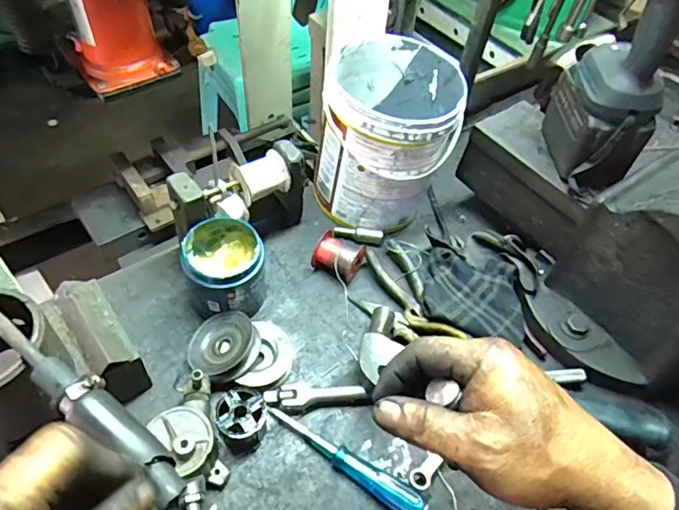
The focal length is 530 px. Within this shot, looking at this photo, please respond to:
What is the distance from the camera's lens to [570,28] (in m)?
0.718

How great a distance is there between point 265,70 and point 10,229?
1.939 ft

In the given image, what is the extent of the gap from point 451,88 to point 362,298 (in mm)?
296

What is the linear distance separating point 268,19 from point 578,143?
70.3 centimetres

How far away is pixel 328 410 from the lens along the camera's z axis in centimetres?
58.4

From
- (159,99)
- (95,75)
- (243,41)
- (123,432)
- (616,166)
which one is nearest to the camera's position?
(123,432)

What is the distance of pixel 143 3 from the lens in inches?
28.18

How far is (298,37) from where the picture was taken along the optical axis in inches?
65.94

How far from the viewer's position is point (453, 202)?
31.66 inches

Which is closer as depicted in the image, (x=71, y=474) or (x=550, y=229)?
(x=71, y=474)

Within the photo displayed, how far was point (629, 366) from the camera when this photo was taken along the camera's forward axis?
61.1 cm

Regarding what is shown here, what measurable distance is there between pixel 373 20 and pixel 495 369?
2.152 ft

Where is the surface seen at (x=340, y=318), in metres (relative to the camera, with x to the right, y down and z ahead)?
(0.002, 0.079, 0.660)

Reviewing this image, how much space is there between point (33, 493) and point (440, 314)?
1.585ft

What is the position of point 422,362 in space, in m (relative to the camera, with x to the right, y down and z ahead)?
(0.049, 0.063, 0.311)

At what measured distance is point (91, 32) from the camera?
27.21 inches

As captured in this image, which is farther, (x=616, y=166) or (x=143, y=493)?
(x=616, y=166)

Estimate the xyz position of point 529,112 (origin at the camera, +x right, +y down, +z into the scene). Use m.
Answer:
(0.258, -0.193, 0.716)

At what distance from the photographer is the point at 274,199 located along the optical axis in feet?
2.372

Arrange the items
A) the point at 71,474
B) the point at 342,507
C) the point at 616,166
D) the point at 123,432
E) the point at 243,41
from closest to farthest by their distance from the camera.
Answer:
the point at 71,474, the point at 123,432, the point at 342,507, the point at 616,166, the point at 243,41

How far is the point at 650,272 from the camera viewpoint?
542 millimetres

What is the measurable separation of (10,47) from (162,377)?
211.6 cm
